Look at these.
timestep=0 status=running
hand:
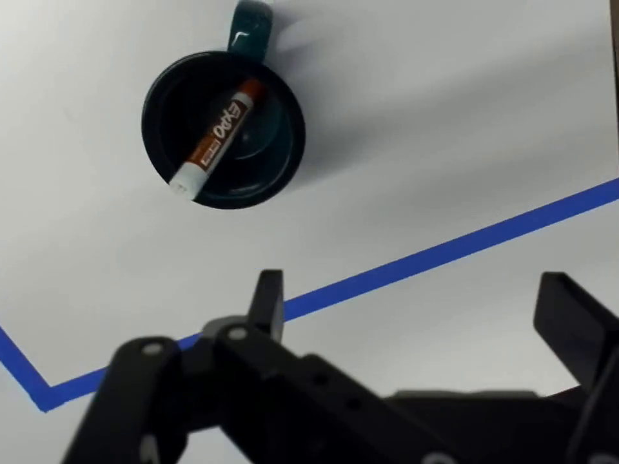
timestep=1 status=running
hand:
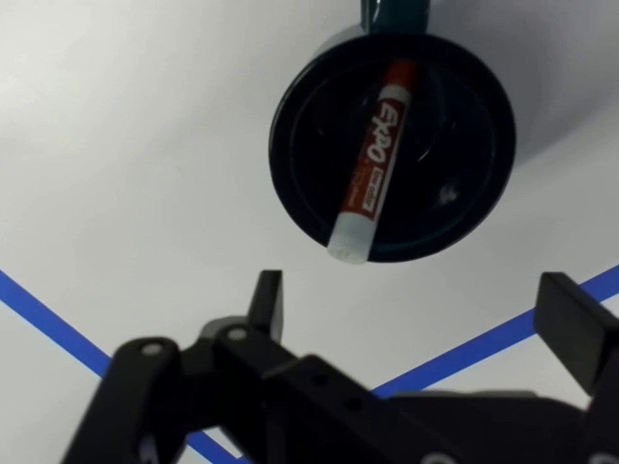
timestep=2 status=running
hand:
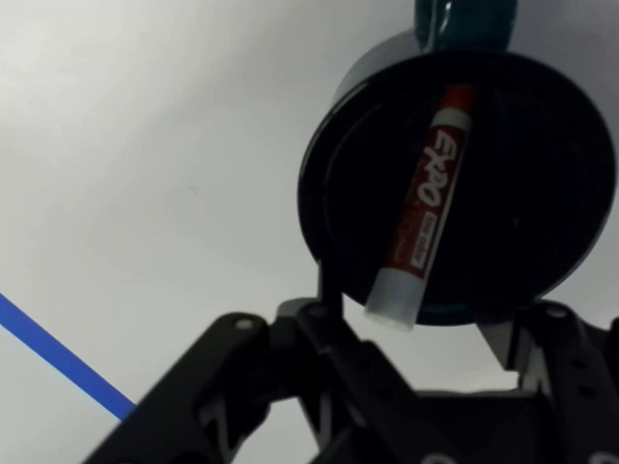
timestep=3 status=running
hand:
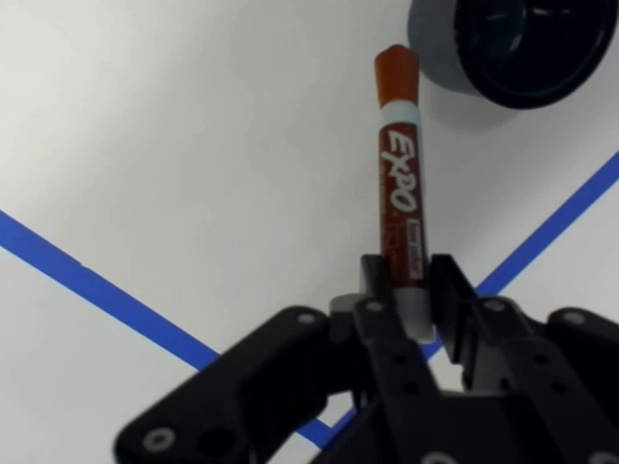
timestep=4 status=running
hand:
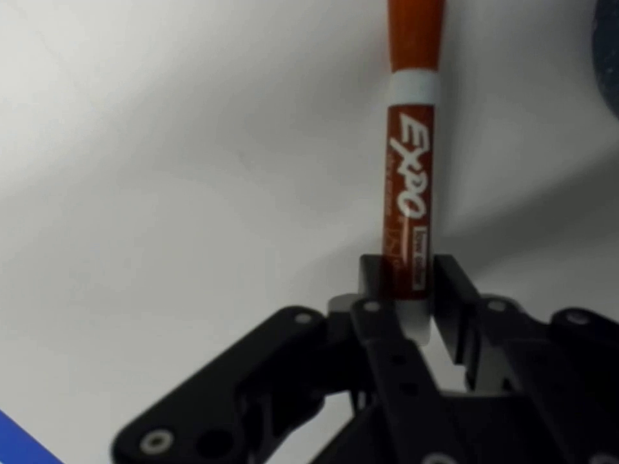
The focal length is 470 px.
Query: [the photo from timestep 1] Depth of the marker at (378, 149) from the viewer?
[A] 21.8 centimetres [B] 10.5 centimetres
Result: [A]
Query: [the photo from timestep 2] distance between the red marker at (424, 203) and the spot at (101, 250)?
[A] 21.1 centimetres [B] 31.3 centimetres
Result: [A]
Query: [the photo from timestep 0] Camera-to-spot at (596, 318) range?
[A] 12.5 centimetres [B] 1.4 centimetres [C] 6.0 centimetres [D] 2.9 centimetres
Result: [A]
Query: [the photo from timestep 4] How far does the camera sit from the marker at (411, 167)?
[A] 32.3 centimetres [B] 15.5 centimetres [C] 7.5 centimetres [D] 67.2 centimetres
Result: [B]
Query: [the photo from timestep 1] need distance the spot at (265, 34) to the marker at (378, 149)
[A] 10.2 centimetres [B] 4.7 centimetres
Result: [A]
